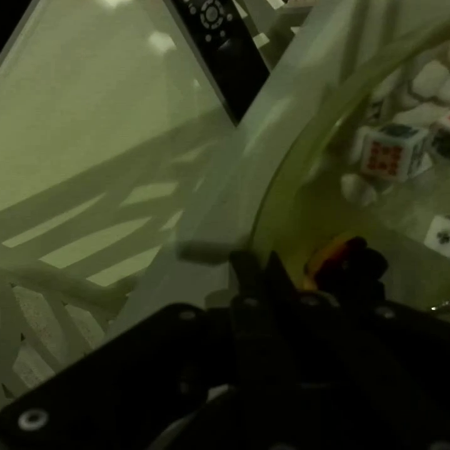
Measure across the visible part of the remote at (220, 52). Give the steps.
True size: about 5.4 cm
Edge pixels: (203, 61), (251, 37)
Apparent size = sqrt((251 - 203)^2 + (61 - 37)^2) = 54 px
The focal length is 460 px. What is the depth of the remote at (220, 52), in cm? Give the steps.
Depth = focal length * true size / apparent size = 460 * 5.4 / 54 = 46.0 cm
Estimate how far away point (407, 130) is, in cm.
16.1
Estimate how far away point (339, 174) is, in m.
0.165
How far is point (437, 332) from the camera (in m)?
0.111
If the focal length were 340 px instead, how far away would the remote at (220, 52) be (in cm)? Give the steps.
Depth = focal length * true size / apparent size = 340 * 5.4 / 54 = 34.0 cm
